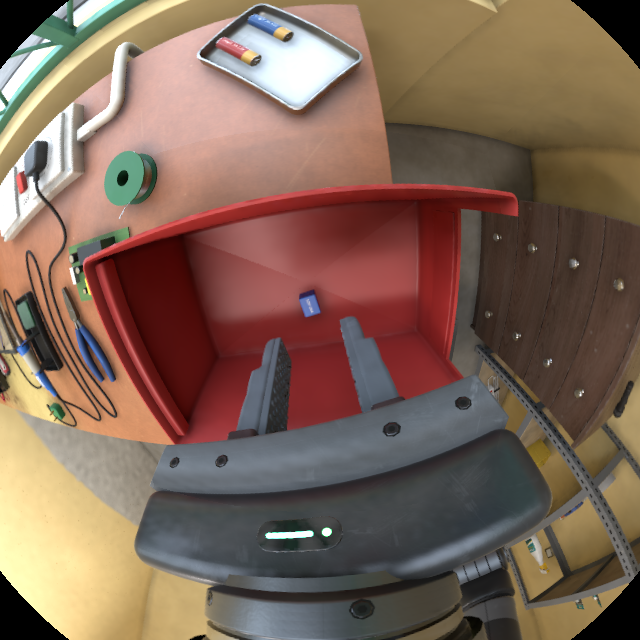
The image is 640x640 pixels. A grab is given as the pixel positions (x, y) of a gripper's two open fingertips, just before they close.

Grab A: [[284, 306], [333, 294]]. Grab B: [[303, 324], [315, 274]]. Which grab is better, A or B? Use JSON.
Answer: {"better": "A", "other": "blocked"}

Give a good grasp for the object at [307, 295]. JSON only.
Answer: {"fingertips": [[290, 307], [328, 295]]}

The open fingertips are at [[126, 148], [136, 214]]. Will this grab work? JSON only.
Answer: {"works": true}

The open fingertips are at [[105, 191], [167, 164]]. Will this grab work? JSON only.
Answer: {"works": true}

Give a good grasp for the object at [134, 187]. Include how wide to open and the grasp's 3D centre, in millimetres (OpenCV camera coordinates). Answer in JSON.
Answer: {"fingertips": [[126, 215], [142, 143]], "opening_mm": 76, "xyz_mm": [-183, -138, 163]}

